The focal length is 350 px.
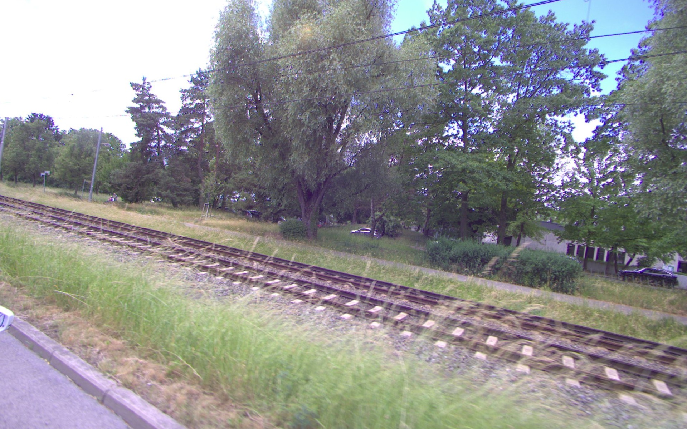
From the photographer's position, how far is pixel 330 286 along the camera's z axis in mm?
10303

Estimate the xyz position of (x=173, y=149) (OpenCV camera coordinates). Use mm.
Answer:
(-21661, -9037, 44596)

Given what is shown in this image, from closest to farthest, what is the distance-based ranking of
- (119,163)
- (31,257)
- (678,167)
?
(31,257)
(678,167)
(119,163)

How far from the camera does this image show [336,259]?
18419 mm

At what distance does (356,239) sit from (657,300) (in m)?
20.4

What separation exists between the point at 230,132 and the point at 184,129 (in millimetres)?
25269

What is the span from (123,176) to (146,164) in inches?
111

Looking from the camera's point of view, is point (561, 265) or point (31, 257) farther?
point (561, 265)

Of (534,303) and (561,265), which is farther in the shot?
(561,265)

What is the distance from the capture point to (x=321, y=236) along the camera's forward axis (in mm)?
28665

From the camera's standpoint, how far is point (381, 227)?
48.8 meters

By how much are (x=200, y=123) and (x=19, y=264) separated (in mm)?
41806

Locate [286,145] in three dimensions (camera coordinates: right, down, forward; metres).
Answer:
(-4.22, -5.40, 25.22)

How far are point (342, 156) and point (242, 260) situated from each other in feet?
32.9

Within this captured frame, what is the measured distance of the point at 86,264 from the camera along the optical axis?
5.13 metres

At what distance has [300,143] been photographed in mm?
20994

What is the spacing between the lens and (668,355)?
8.16 meters

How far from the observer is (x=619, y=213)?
83.9 feet

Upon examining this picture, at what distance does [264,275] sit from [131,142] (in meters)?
37.0

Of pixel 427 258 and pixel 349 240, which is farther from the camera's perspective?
pixel 349 240

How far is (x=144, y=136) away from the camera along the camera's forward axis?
3818 centimetres

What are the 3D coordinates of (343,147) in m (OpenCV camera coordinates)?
(-0.08, -4.47, 21.33)

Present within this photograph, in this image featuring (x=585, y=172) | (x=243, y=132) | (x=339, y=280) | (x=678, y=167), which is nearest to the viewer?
(x=339, y=280)
